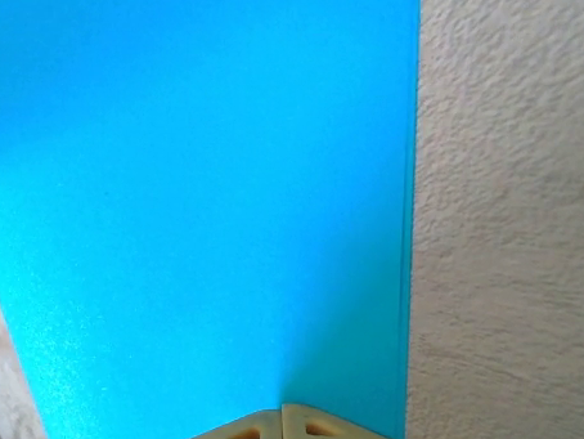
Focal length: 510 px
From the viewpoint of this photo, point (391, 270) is 2.5 inches away.
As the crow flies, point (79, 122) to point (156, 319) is 1.8 inches.
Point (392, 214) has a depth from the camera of 2.4 inches.
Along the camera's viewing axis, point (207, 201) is 3.4 inches out.
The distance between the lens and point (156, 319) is 4.5 inches.
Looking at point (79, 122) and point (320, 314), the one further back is point (79, 122).
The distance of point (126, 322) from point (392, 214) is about 3.3 inches.
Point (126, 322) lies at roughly 4.8 inches from the camera.
